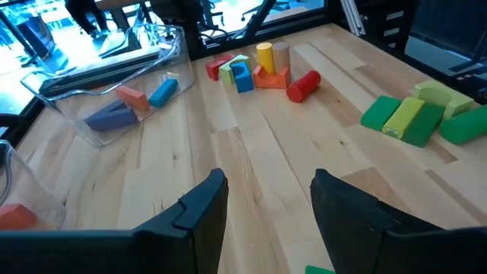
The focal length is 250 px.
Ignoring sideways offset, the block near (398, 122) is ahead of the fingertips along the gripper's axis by 20.4 cm.
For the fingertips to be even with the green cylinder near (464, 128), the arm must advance 16.8 cm.
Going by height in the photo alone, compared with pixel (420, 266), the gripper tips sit higher.
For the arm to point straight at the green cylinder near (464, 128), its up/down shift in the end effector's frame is 2.7 cm down.
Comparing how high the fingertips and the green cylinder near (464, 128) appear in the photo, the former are lower.
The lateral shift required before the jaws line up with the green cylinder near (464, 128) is 23.7 cm to the right.
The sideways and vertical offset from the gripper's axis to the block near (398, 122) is 18.3 cm to the right and 3.1 cm down.
